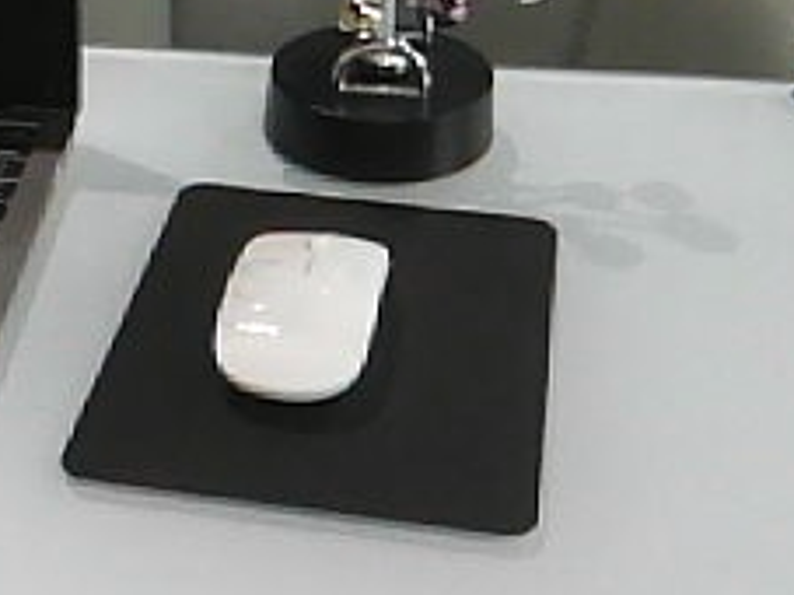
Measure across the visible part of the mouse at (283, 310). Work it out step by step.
True size: about 5.8 cm
Endpoints: (222, 295), (371, 332)
Apparent size = sqrt((371 - 222)^2 + (332 - 295)^2) = 154 px
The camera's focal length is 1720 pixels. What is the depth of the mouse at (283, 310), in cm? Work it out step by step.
Depth = focal length * true size / apparent size = 1720 * 5.8 / 154 = 64.8 cm
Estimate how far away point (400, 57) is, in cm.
76.8
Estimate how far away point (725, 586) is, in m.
0.552
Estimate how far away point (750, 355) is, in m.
0.659
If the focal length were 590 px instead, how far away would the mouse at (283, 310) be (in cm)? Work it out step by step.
Depth = focal length * true size / apparent size = 590 * 5.8 / 154 = 22.2 cm
